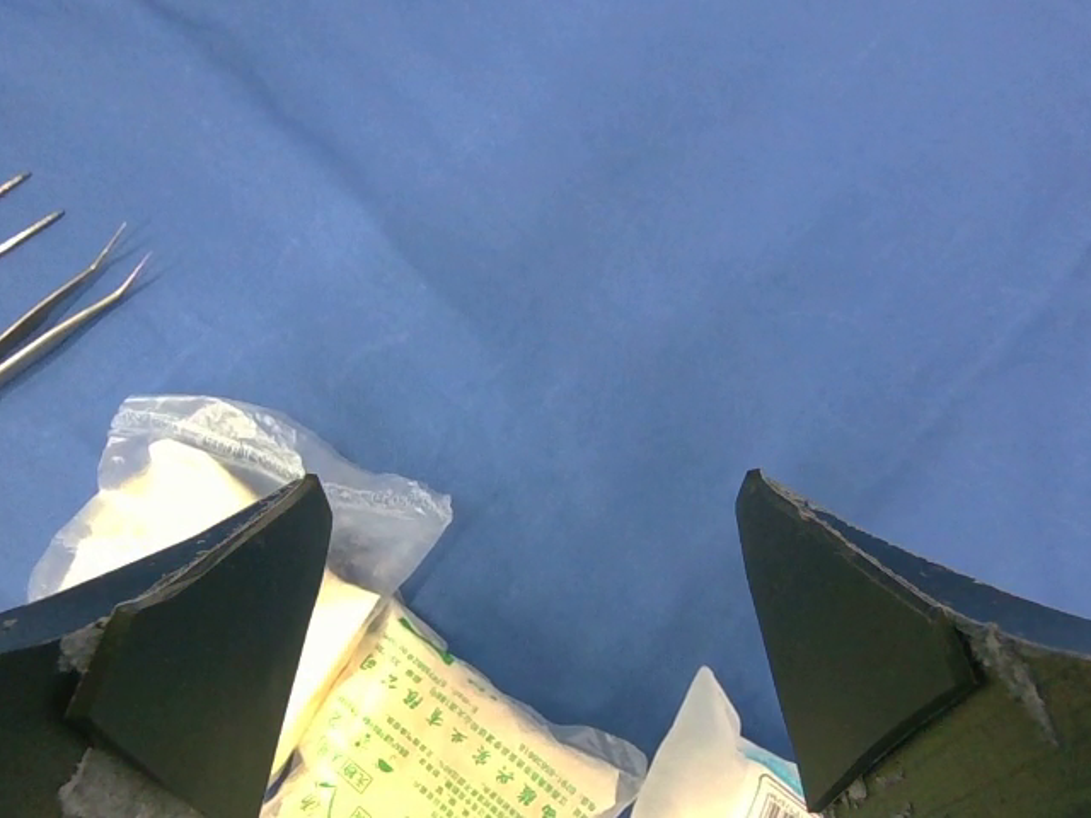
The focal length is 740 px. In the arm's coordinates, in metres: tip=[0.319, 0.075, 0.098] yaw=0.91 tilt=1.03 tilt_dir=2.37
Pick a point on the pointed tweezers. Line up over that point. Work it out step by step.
Pointed tweezers: pixel (7, 357)
Spot straight below the gripper: (485, 499)
Offset right in the picture: about -0.142 m
Offset up in the picture: about 0.042 m
Picture right, in the arm's axes = (cos(yaw), sin(yaw)) = (cos(0.91), sin(0.91)) = (0.614, 0.790)
Picture up, in the arm's axes = (-sin(yaw), cos(yaw)) = (-0.790, 0.614)
Move = offset right * picture right + offset up * picture up = -0.142 * (0.614, 0.790) + 0.042 * (-0.790, 0.614) = (-0.120, -0.086) m
New position = tip + move = (0.319, 0.075) + (-0.120, -0.086) = (0.199, -0.011) m
Length of the move = sqrt((-0.120)^2 + (-0.086)^2) = 0.148 m
Lined up before moving (within 0.02 m)? 0.148 >= 0.02, so no
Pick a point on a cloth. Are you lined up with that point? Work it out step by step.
Cloth: pixel (614, 251)
Spot straight below the gripper: (485, 499)
Offset right in the picture: about 0.042 m
Offset up in the picture: about 0.082 m
Picture right, in the arm's axes = (cos(yaw), sin(yaw)) = (cos(0.91), sin(0.91)) = (0.614, 0.790)
Picture up, in the arm's axes = (-sin(yaw), cos(yaw)) = (-0.790, 0.614)
Move = offset right * picture right + offset up * picture up = 0.042 * (0.614, 0.790) + 0.082 * (-0.790, 0.614) = (-0.039, 0.084) m
New position = tip + move = (0.319, 0.075) + (-0.039, 0.084) = (0.280, 0.159) m
Length of the move = sqrt((-0.039)^2 + 0.084^2) = 0.093 m
Lined up (within 0.02 m)? 0.093 >= 0.02, so no
